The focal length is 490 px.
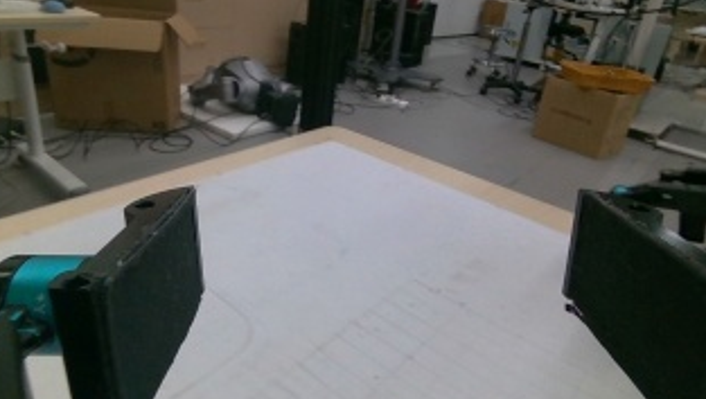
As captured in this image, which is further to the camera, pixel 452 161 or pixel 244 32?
pixel 244 32

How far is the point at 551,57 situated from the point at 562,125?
5.053 ft

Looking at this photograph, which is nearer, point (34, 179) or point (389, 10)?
point (34, 179)

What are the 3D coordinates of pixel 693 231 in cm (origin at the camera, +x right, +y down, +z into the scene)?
(27.1, 2.5, 39.8)

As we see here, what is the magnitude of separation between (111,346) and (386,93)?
335.7 centimetres

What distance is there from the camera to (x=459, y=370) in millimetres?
333

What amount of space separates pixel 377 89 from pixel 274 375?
3231 mm

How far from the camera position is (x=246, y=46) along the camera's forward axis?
119.19 inches

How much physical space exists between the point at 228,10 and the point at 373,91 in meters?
1.105

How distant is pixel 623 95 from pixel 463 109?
37.88 inches

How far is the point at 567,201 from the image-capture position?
215.3 cm

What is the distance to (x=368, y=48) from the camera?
3.883 metres

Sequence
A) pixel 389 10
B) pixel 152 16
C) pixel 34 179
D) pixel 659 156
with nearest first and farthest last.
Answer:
pixel 34 179 → pixel 152 16 → pixel 659 156 → pixel 389 10

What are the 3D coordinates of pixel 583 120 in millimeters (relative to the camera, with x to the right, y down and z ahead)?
(1244, -430, 2684)

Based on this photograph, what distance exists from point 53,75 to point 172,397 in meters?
2.297

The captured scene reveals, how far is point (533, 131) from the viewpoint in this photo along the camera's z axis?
293.4 cm

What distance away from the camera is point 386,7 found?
3.723 metres

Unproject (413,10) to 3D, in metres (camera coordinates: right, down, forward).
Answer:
(0.485, -1.526, 3.925)

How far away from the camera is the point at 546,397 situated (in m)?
0.321

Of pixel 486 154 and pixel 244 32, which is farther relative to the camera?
pixel 244 32

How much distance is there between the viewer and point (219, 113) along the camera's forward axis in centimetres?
254.7

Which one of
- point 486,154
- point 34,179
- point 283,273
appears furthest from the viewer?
point 486,154

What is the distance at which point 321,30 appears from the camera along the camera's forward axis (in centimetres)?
141.9
